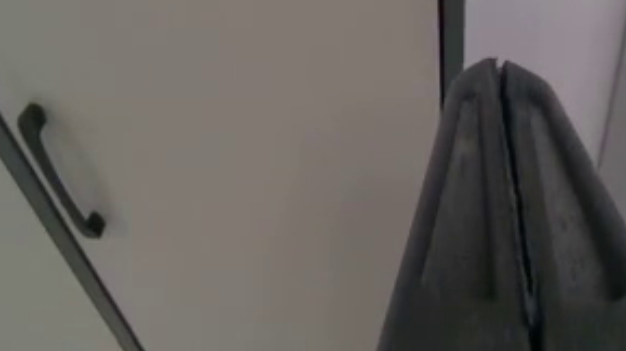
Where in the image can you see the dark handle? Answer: (61, 172)
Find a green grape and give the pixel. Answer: The camera can't see the green grape from here.
